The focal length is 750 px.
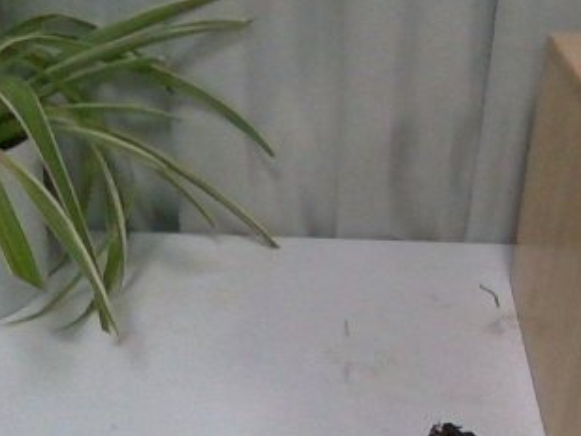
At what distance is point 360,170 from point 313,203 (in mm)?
55

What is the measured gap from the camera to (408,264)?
645mm

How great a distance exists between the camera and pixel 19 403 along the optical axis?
495 millimetres

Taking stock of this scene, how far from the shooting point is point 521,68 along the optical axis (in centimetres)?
57.1

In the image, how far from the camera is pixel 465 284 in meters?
0.614

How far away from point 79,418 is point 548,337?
300mm

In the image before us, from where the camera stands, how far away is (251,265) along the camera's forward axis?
25.40 inches

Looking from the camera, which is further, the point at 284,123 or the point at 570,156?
the point at 284,123

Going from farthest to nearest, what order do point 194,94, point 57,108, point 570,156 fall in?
point 194,94 > point 57,108 > point 570,156

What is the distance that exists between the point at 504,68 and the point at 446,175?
10.8cm

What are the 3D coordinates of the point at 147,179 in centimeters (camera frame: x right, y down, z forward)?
(-12.3, -3.3, 67.6)

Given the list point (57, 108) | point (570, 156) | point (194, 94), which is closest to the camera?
point (570, 156)

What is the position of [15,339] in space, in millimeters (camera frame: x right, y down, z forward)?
(-196, 88, 557)

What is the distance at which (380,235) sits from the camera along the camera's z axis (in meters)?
0.680

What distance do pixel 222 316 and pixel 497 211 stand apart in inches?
10.10

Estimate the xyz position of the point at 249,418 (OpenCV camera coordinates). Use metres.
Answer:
(-0.026, 0.128, 0.476)

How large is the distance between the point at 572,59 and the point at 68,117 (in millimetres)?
331

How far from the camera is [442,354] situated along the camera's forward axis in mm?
531

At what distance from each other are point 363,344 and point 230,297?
120mm

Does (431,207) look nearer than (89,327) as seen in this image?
No

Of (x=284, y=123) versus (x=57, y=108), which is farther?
(x=284, y=123)

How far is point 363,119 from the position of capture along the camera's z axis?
0.622m

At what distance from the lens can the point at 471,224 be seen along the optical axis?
664 millimetres
